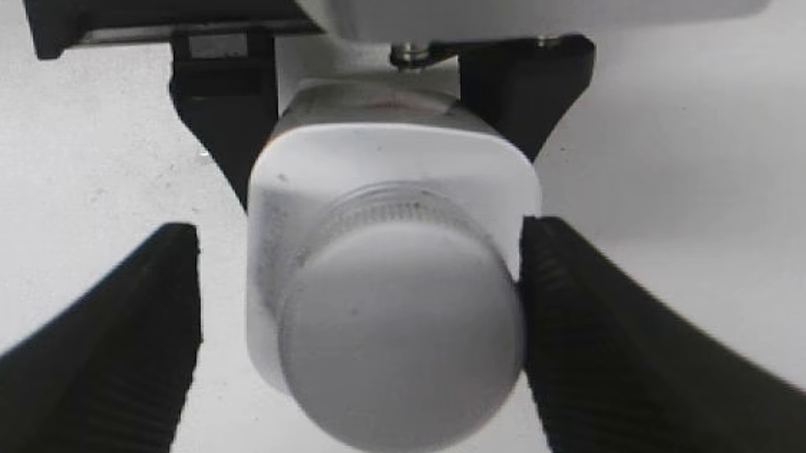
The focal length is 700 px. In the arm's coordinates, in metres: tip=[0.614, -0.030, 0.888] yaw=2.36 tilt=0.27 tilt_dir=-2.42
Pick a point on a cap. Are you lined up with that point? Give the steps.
Cap: at (399, 346)
Where the gripper would land: (361, 274)
Offset right in the image ≈ 0.006 m
Offset up in the image ≈ -0.006 m
Image right, in the arm's axes = (cos(yaw), sin(yaw)) = (cos(2.36), sin(2.36)) = (-0.710, 0.704)
Image up, in the arm's axes = (-sin(yaw), cos(yaw)) = (-0.704, -0.710)
Move = offset right * image right + offset up * image up = 0.006 * (-0.710, 0.704) + (-0.006) * (-0.704, -0.710) = (0.000, 0.008) m
Target = tip + move = (0.614, -0.030) + (0.000, 0.008) = (0.614, -0.022) m
Length of the move = sqrt(0.000^2 + 0.008^2) = 0.008 m
Lined up (within 0.02 m)? 0.008 < 0.02, so yes
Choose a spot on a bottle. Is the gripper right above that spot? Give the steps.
Bottle: at (393, 168)
Where the gripper would land: (361, 274)
Offset right in the image ≈ 0.006 m
Offset up in the image ≈ 0.016 m
Image right, in the arm's axes = (cos(yaw), sin(yaw)) = (cos(2.36), sin(2.36)) = (-0.710, 0.704)
Image up, in the arm's axes = (-sin(yaw), cos(yaw)) = (-0.704, -0.710)
Move = offset right * image right + offset up * image up = 0.006 * (-0.710, 0.704) + 0.016 * (-0.704, -0.710) = (-0.016, -0.007) m
Target = tip + move = (0.614, -0.030) + (-0.016, -0.007) = (0.598, -0.037) m
Length of the move = sqrt((-0.016)^2 + (-0.007)^2) = 0.017 m
Lined up (within 0.02 m)? 0.017 < 0.02, so yes
